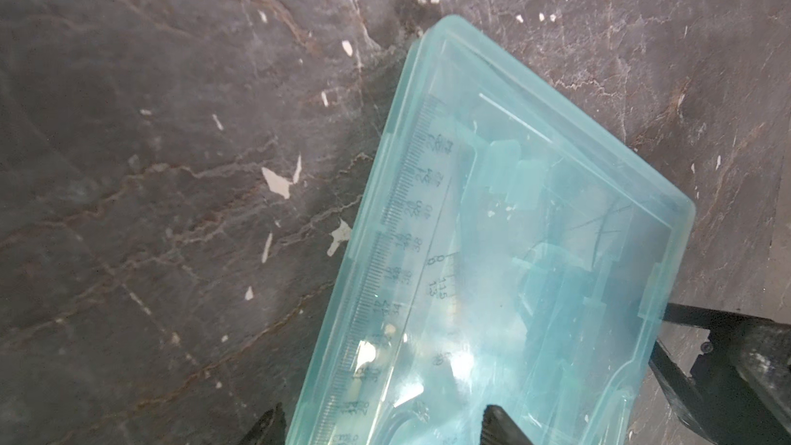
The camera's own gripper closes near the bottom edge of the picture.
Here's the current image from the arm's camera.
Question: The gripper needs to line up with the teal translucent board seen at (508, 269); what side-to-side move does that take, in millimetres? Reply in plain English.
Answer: The left-right offset of the teal translucent board seen at (508, 269) with respect to the end effector is 54 millimetres to the right.

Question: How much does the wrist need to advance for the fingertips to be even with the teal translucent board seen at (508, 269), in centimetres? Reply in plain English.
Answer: To be level with the teal translucent board seen at (508, 269), the gripper must still advance 5.8 centimetres.

